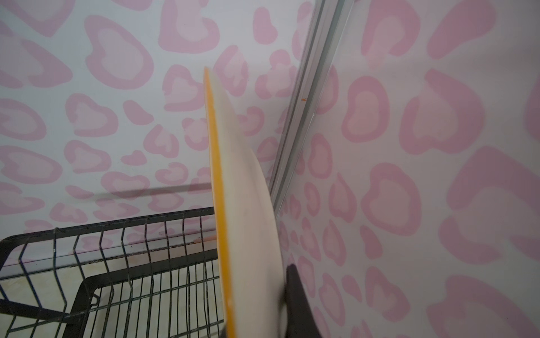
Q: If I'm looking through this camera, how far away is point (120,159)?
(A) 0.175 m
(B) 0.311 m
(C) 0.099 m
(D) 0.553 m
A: (B)
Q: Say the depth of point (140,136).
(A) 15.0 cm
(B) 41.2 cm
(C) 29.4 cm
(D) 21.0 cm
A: (C)
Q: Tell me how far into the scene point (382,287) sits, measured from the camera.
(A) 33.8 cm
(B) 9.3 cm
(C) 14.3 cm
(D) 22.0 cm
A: (D)
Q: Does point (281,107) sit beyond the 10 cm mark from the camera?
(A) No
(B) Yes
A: (B)
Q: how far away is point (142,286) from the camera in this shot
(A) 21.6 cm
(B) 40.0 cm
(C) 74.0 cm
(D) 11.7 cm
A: (B)
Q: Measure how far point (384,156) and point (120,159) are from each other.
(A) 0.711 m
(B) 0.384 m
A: (B)
